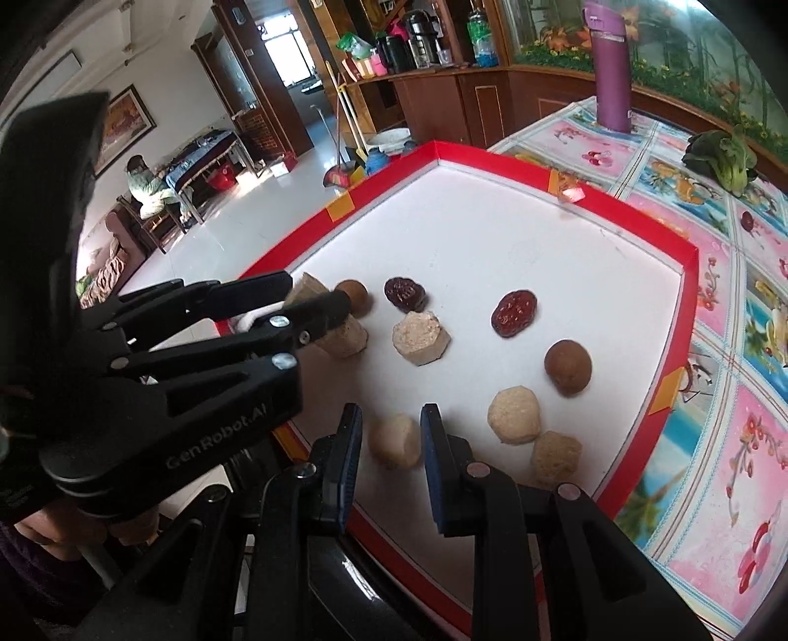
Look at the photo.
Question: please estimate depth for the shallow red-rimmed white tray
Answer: About 217 millimetres.

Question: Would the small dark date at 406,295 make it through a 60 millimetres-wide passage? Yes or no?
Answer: Yes.

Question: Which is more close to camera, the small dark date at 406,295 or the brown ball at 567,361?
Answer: The brown ball.

